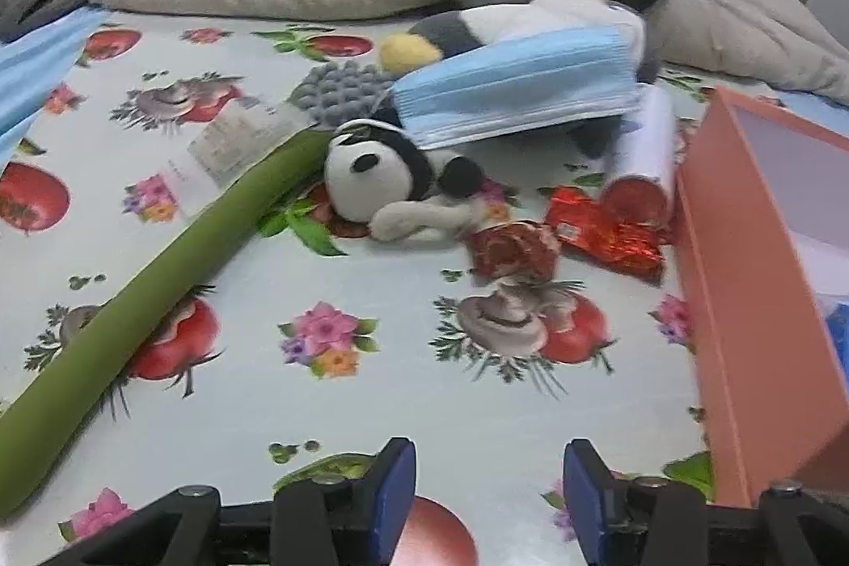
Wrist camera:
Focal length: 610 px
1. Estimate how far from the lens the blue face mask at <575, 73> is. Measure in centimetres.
42.1 cm
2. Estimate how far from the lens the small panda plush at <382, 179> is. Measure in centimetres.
38.6 cm
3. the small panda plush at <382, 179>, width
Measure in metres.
0.069 m
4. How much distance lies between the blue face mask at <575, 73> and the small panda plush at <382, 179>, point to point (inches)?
6.5 in
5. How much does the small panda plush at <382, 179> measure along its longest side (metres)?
0.111 m
